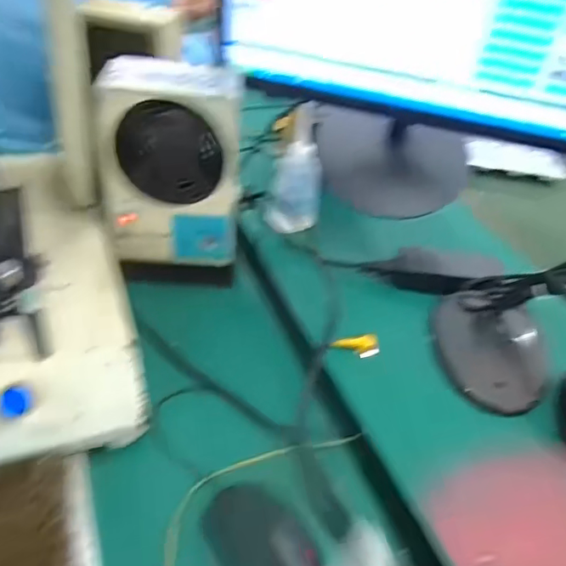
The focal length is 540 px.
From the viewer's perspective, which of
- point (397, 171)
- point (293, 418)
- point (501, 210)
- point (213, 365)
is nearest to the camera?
point (293, 418)

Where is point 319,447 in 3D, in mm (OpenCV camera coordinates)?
(33, 148, 483)

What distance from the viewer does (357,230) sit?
2.305ft

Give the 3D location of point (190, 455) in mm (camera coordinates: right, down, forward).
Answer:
(-82, 155, 480)

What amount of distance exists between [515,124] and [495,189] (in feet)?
1.488

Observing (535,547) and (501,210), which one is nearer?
(535,547)

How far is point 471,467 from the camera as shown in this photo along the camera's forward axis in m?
0.587

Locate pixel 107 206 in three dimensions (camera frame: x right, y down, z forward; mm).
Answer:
(-201, -88, 614)

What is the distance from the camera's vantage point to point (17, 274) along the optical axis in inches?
19.88

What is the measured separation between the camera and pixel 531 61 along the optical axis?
0.524m

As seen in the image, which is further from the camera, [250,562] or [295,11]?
[295,11]

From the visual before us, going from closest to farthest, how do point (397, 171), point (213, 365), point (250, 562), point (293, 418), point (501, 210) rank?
point (250, 562) → point (293, 418) → point (213, 365) → point (397, 171) → point (501, 210)

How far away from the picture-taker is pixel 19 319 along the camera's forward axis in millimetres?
488

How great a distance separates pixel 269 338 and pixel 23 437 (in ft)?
0.864

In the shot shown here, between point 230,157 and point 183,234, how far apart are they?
0.115 m

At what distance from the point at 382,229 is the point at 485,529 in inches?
14.33

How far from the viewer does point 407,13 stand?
514 millimetres

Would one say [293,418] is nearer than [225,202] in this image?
Yes

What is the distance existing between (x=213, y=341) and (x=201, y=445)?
134 mm

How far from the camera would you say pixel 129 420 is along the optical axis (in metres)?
0.468

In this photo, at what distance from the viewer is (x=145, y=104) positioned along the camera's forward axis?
21.33 inches

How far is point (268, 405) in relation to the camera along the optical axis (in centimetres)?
52.5

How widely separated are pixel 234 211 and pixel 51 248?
8.08 inches
